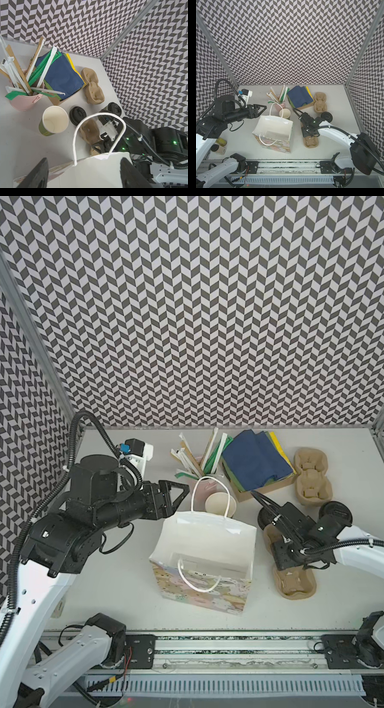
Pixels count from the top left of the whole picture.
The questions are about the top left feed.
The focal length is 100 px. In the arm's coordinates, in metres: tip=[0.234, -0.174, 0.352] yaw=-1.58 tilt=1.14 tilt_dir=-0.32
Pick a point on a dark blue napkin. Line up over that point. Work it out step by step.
Dark blue napkin: at (63, 79)
Spot straight below the gripper: (21, 169)
Offset right in the picture ≈ 0.077 m
Offset up in the picture ≈ 0.329 m
Picture right, in the arm's axes = (cos(yaw), sin(yaw)) = (cos(-1.58), sin(-1.58)) = (-0.009, -1.000)
Picture up, in the arm's axes = (-sin(yaw), cos(yaw)) = (1.000, -0.009)
Move = offset right × picture right + offset up × picture up = 0.077 × (-0.009, -1.000) + 0.329 × (1.000, -0.009) = (0.328, -0.080) m
Target = tip + move = (0.234, -0.174) + (0.328, -0.080) = (0.562, -0.254) m
Distance to move = √(0.328² + (-0.080)²) = 0.338 m
Lined up before the move (within 0.02 m)? 0.338 ≥ 0.02, so no
